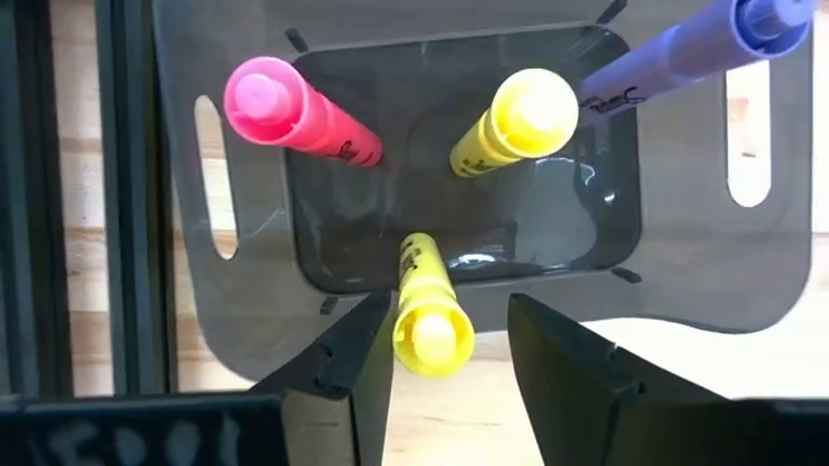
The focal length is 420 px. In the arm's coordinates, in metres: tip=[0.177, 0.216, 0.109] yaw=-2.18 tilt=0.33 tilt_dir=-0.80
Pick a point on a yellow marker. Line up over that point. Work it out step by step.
Yellow marker: pixel (525, 128)
Where the gripper would land: (456, 310)
Gap right in the picture ≈ 0.011 m
Gap up in the picture ≈ 0.042 m
Picture right, in the arm's axes = (cos(yaw), sin(yaw)) = (cos(-2.18), sin(-2.18)) = (-0.572, -0.820)
Picture up, in the arm's axes = (-sin(yaw), cos(yaw)) = (0.820, -0.572)
Move = gap right × picture right + gap up × picture up = 0.011 × (-0.572, -0.820) + 0.042 × (0.820, -0.572) = (0.028, -0.033) m
Goal = tip + move = (0.177, 0.216) + (0.028, -0.033) = (0.205, 0.183) m
Distance to move = √(0.028² + (-0.033)²) = 0.043 m
Lined up before the move (within 0.02 m)? 0.043 ≥ 0.02, so no
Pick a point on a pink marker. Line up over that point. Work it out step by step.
Pink marker: pixel (280, 114)
Where the gripper would land: (456, 310)
Gap right in the picture ≈ -0.040 m
Gap up in the picture ≈ 0.044 m
Picture right, in the arm's axes = (cos(yaw), sin(yaw)) = (cos(-2.18), sin(-2.18)) = (-0.572, -0.820)
Picture up, in the arm's axes = (-sin(yaw), cos(yaw)) = (0.820, -0.572)
Move = gap right × picture right + gap up × picture up = -0.040 × (-0.572, -0.820) + 0.044 × (0.820, -0.572) = (0.059, 0.008) m
Goal = tip + move = (0.177, 0.216) + (0.059, 0.008) = (0.236, 0.224) m
Distance to move = √(0.059² + 0.008²) = 0.060 m
Lined up before the move (within 0.02 m)? 0.060 ≥ 0.02, so no
